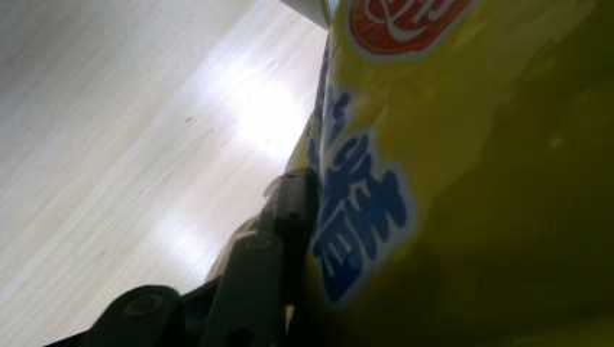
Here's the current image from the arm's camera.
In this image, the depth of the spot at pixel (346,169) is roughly 72 millimetres.
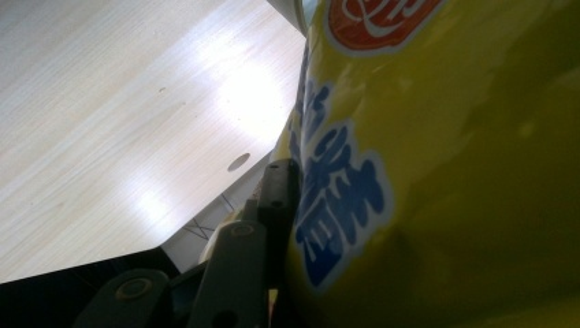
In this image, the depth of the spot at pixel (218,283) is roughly 62 millimetres.
